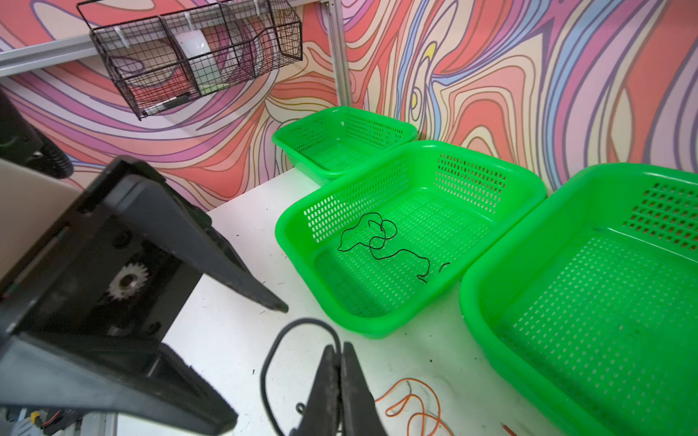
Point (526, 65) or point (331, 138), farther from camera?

point (331, 138)

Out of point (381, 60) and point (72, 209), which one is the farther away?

point (381, 60)

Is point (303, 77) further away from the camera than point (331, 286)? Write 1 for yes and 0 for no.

1

